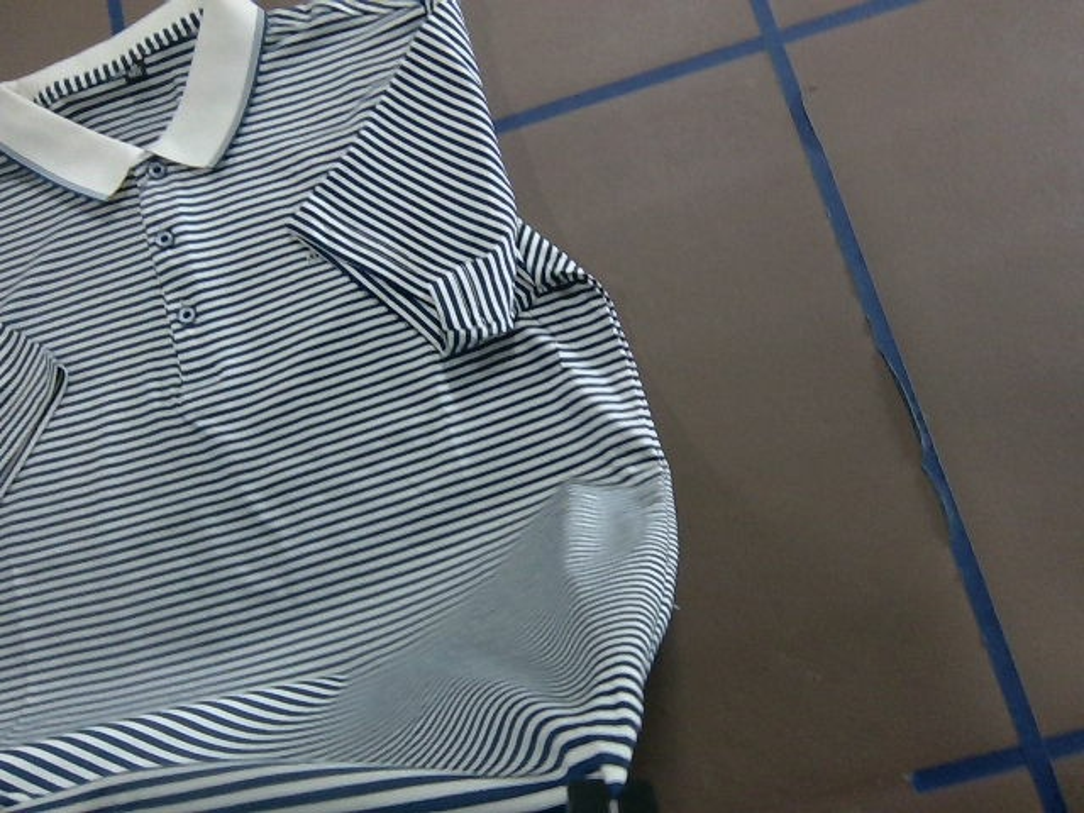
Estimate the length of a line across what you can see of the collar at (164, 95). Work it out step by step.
Actual size ≈ 17.1 cm
Opposite edges: (24, 165), (260, 49)
Apparent size = √((260 − 24)² + (165 − 49)²) = 263 px
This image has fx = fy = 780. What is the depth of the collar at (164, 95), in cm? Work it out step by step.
Distance = focal length × actual size ÷ apparent size = 780 × 17.1 ÷ 263 = 50.7 cm
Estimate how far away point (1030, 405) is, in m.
0.401
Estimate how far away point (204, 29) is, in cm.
49.6
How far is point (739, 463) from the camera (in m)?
0.414
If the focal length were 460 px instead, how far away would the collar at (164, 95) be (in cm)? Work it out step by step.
Distance = focal length × actual size ÷ apparent size = 460 × 17.1 ÷ 263 = 29.9 cm
